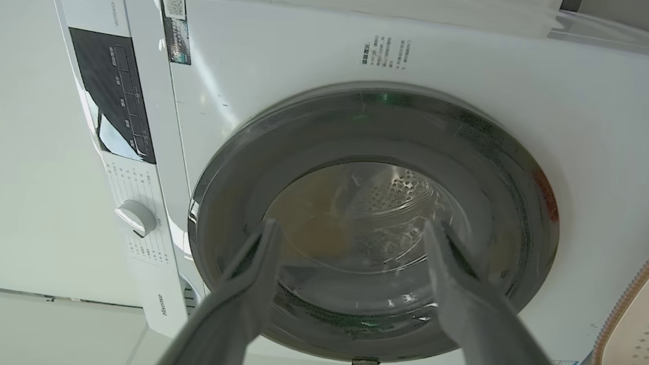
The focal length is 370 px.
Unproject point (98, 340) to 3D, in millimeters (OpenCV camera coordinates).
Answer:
(-995, 696, 1598)

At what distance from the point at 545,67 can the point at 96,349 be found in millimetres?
1891

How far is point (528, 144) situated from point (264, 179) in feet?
1.036

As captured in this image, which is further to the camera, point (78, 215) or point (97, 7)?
point (78, 215)

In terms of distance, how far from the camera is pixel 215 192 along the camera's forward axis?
0.447m

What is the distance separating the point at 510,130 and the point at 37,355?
6.522 ft

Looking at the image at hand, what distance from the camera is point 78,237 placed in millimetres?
1502

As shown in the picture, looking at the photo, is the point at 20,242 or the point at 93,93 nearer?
the point at 93,93

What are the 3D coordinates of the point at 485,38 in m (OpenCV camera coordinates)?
(0.160, -0.144, 0.365)

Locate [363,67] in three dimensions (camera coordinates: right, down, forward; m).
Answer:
(0.041, -0.121, 0.391)

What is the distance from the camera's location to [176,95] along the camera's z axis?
1.430ft

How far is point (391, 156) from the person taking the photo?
0.416 m

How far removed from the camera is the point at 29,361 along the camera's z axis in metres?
1.510

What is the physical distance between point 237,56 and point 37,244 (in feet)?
5.412

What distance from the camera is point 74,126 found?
46.38 inches

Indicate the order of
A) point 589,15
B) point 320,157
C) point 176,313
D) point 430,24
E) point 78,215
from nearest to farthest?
1. point 430,24
2. point 320,157
3. point 176,313
4. point 589,15
5. point 78,215

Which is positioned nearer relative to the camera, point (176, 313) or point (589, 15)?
point (176, 313)

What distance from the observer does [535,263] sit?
462 millimetres

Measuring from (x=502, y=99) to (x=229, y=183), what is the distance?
1.059ft

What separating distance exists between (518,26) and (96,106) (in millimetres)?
509

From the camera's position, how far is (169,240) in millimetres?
568

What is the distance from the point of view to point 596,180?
0.436 meters

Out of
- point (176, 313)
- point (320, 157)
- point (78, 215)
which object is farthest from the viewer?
point (78, 215)
